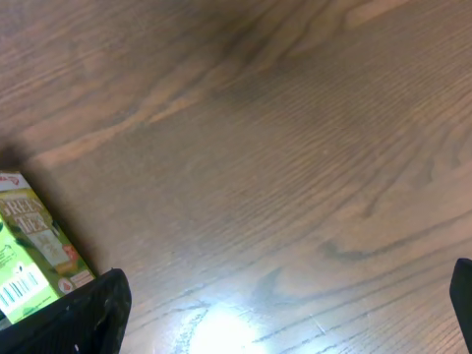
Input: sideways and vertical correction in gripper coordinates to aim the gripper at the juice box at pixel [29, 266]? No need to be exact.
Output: left: 0.19 m / down: 0.09 m
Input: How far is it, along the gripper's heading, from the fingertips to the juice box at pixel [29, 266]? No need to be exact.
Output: 0.11 m
